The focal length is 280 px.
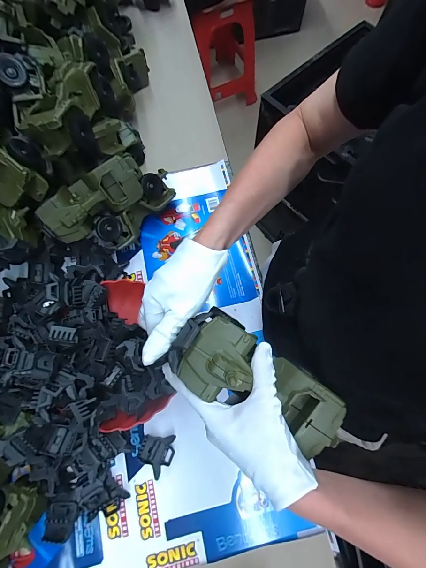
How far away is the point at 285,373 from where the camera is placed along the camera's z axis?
29.0cm

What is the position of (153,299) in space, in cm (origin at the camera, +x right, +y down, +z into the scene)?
(-6.1, 1.7, 28.7)

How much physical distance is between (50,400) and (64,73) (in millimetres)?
497

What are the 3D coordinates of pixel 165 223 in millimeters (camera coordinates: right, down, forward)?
(-99, -127, 593)

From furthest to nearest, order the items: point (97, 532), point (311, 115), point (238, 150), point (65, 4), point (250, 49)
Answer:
point (238, 150) > point (250, 49) > point (65, 4) > point (97, 532) > point (311, 115)

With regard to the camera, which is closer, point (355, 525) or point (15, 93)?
point (355, 525)

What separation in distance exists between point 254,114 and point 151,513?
5.767 feet

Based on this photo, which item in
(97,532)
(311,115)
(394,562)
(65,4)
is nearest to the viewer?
(394,562)

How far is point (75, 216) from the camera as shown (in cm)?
46.6

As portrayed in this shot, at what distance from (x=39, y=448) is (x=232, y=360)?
359 millimetres

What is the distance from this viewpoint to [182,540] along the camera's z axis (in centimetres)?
42.2

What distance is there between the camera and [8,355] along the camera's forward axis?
0.434 metres

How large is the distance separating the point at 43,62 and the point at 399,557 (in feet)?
2.616

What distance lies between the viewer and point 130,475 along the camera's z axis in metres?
0.453

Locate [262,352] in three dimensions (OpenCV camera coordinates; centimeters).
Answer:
(5.0, 6.9, 27.1)

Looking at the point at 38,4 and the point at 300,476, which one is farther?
the point at 38,4

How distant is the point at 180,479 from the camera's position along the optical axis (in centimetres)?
44.3

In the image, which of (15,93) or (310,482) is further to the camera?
(15,93)

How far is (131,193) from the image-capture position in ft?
1.646

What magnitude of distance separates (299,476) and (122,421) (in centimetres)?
31.0

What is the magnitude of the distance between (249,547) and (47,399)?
38.2 cm

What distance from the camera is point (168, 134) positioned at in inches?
39.91

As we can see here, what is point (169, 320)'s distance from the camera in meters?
0.276
